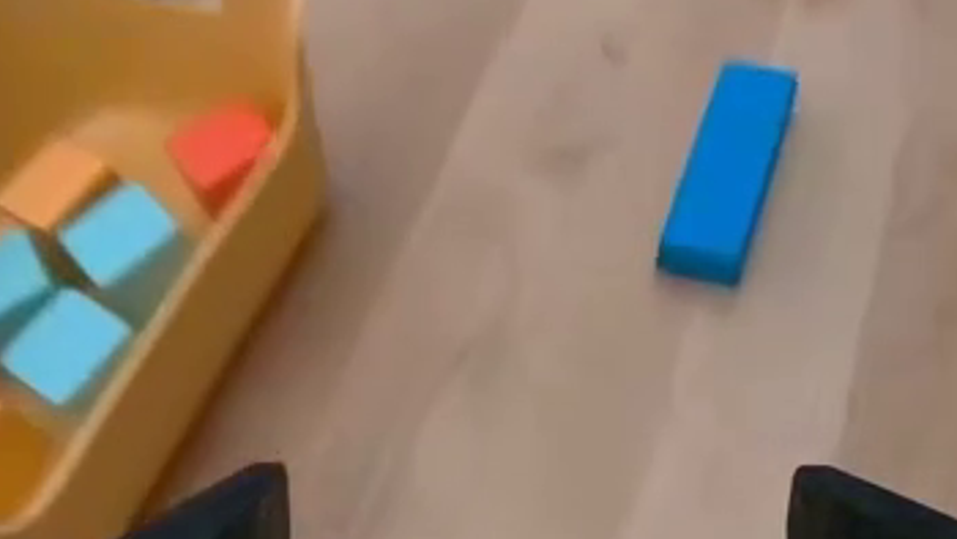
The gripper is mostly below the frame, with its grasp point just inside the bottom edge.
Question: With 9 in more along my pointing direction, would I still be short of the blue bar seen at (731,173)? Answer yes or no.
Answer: no

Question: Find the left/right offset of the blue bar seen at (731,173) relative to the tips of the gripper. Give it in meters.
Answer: 0.071 m right.

